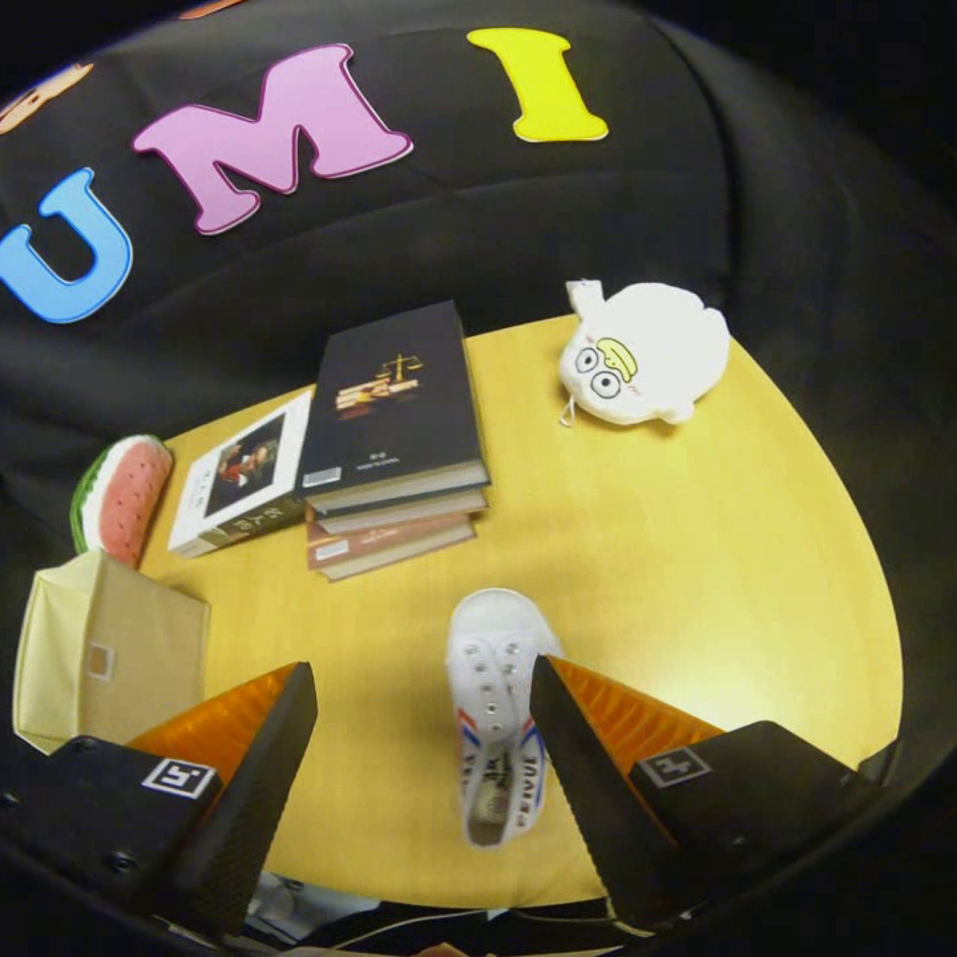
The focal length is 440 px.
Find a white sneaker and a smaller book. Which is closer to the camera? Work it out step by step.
White sneaker: at (501, 633), depth ~ 29.8 cm
Smaller book: at (342, 556), depth ~ 40.8 cm
Compare the depths: 29.8 < 40.8
Answer: white sneaker
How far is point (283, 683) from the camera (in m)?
0.126
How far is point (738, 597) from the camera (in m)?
0.279
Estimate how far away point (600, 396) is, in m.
0.386
